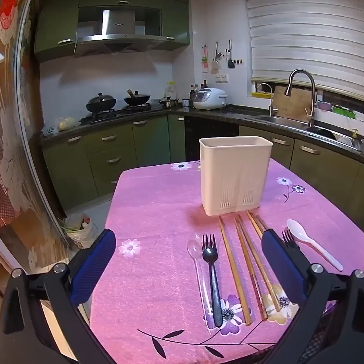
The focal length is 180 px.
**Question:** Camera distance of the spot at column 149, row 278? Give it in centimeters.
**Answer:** 24.8 centimeters, roughly.

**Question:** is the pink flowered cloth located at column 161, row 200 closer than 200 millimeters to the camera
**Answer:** No.

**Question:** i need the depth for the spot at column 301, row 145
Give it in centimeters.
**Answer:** Maybe 79.0 centimeters.

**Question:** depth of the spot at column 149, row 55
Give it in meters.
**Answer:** About 1.835 meters.

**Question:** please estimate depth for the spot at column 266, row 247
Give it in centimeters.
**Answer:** About 9.4 centimeters.

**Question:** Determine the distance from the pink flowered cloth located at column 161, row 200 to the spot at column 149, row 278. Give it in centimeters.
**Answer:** Approximately 21.8 centimeters.

